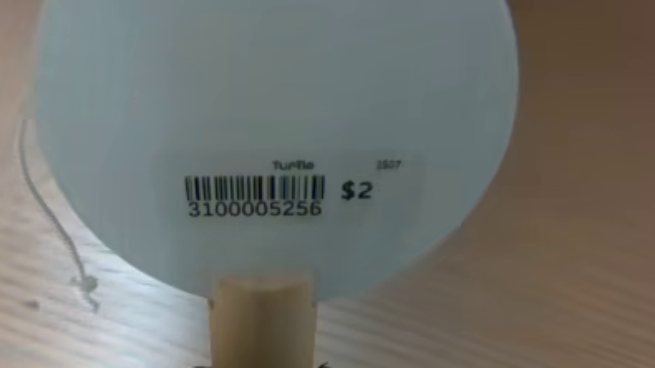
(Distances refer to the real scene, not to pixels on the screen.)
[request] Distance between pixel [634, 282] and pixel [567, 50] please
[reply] 3.4in
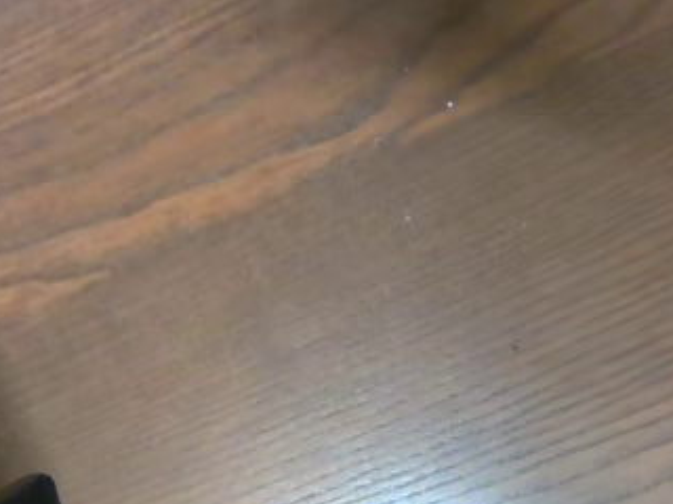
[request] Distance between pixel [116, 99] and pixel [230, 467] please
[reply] 6.6in
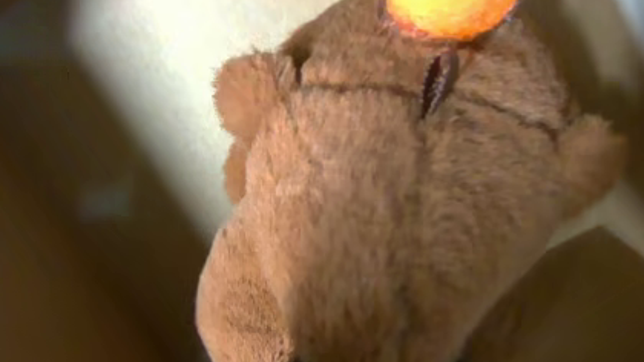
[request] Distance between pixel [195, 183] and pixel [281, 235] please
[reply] 5.1in
